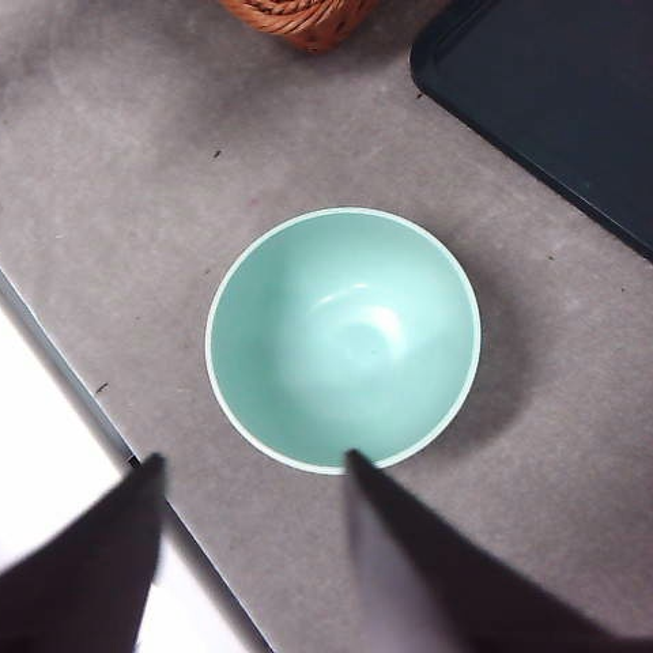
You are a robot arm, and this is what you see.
[request] Give the lateral move that would center the gripper on the teal bowl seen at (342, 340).
[reply] right by 4.7 centimetres
[request] How far left or right should I steer the arm to line up with the dark tray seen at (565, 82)?
[reply] right by 16.4 centimetres
[request] From this vantage point, how far off is the dark tray?
[reply] ~32.2 centimetres
